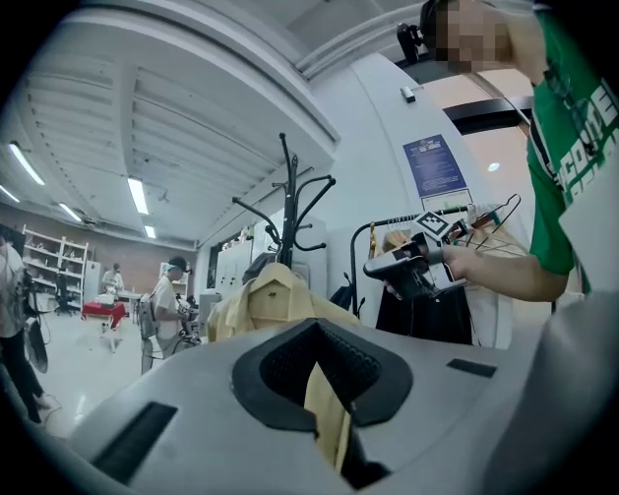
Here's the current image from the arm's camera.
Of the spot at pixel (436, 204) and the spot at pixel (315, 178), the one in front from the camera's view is the spot at pixel (315, 178).
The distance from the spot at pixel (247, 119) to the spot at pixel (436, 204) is 141.2 cm.
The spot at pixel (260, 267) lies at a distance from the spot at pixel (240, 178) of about 198.9 cm.
